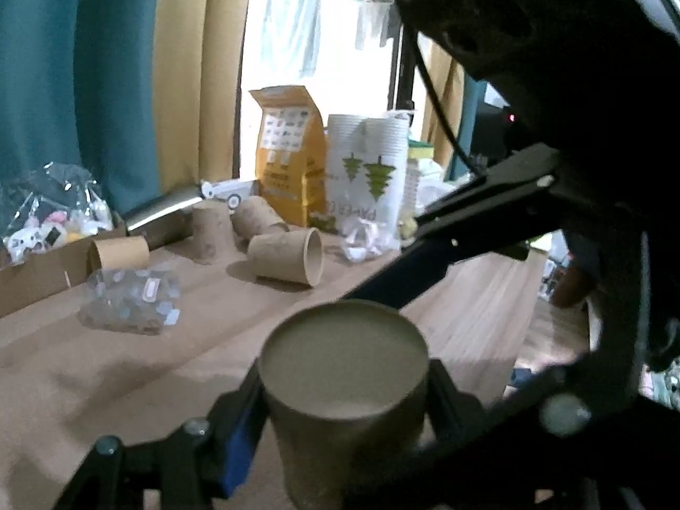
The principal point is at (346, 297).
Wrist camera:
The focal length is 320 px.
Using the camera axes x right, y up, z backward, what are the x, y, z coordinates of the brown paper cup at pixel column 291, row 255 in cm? (-6.5, 3.9, -37.1)
